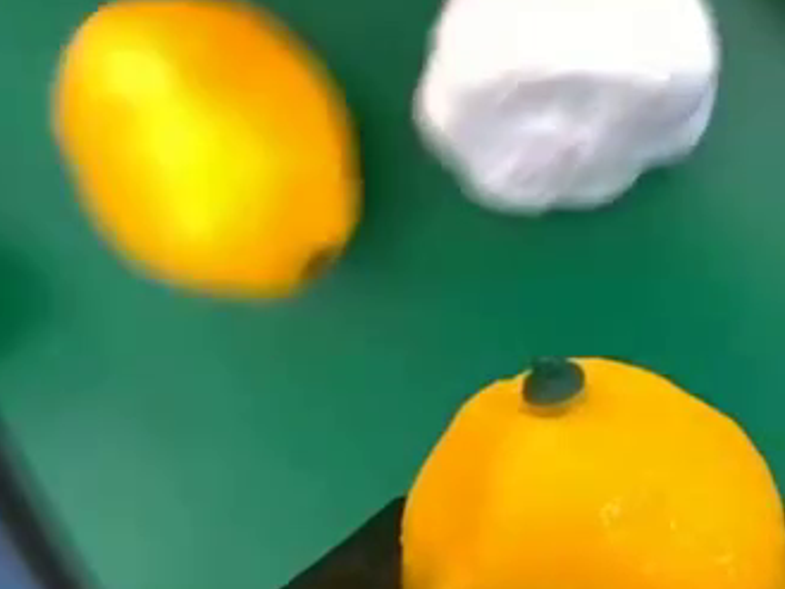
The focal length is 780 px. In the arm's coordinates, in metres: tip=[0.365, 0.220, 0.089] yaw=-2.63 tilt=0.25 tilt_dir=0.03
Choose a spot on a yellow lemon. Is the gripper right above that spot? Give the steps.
Yellow lemon: at (592, 559)
Where the gripper would land: (552, 533)
Gap right in the image ≈ 0.008 m
Gap up in the image ≈ 0.013 m (measured in the arm's xy plane; from this camera angle, the point appears below the landing spot)
Image right, in the arm's axes = (cos(yaw), sin(yaw)) = (cos(-2.63), sin(-2.63)) = (-0.872, -0.490)
Image up, in the arm's axes = (-sin(yaw), cos(yaw)) = (0.490, -0.872)
Move = gap right · image right + gap up · image up = 0.008 · (-0.872, -0.490) + 0.013 · (0.490, -0.872) = (-0.001, -0.015) m
New position = tip + move = (0.365, 0.220) + (-0.001, -0.015) = (0.364, 0.205) m
Length of the move = √((-0.001)² + (-0.015)²) = 0.015 m
Lined up (within 0.02 m)? 0.015 < 0.02, so yes
